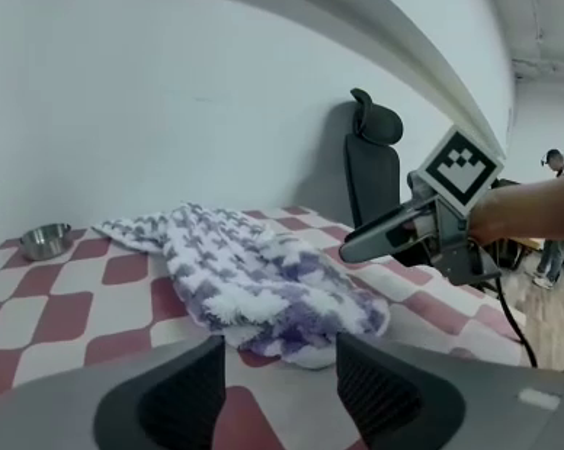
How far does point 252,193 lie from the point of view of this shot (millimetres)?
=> Looks like 617 millimetres.
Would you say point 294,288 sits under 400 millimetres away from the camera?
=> Yes.
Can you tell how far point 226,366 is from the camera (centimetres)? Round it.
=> Somewhere near 16 centimetres.
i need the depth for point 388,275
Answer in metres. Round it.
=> Looks like 0.32 metres.
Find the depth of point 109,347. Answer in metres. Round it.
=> I'd say 0.16 metres.
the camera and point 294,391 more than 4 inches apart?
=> Yes.
